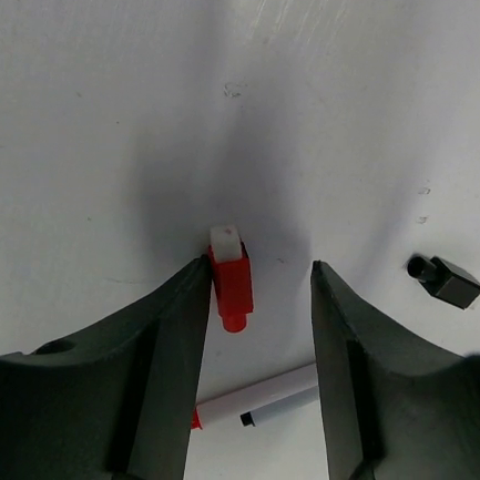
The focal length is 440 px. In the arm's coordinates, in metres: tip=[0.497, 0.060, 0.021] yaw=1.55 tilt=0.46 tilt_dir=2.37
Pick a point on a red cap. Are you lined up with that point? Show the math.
Red cap: at (231, 275)
Where the gripper would land: (255, 257)
Offset right in the picture ≈ -0.011 m
Offset up in the picture ≈ 0.004 m
Picture right, in the arm's axes = (cos(yaw), sin(yaw)) = (cos(1.55), sin(1.55)) = (0.021, 1.000)
Picture up, in the arm's axes = (-sin(yaw), cos(yaw)) = (-1.000, 0.021)
Move = offset right · picture right + offset up · picture up = -0.011 · (0.021, 1.000) + 0.004 · (-1.000, 0.021) = (-0.004, -0.011) m
New position = tip + move = (0.497, 0.060) + (-0.004, -0.011) = (0.493, 0.049) m
Distance to move = √((-0.004)² + (-0.011)²) = 0.012 m
Lined up (within 0.02 m)? 0.012 < 0.02, so yes
